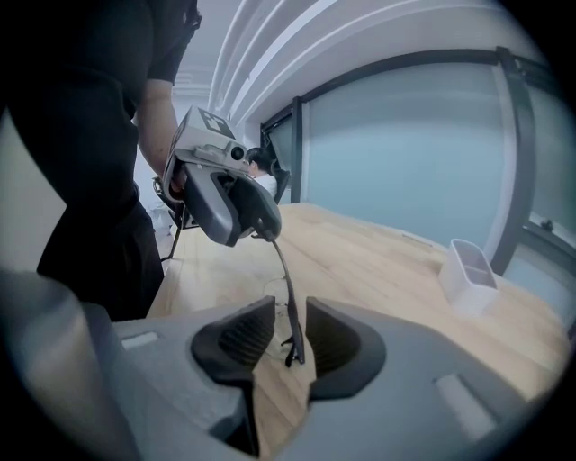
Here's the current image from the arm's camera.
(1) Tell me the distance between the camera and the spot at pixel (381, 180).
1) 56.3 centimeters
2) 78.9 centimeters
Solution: 2)
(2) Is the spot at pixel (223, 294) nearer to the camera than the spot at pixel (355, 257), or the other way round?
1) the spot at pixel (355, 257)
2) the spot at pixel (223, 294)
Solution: 2)
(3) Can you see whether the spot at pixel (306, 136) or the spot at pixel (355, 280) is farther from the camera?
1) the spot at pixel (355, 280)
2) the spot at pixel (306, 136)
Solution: 2)
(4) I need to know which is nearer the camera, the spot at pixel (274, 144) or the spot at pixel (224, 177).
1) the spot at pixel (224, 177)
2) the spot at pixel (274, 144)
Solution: 1)
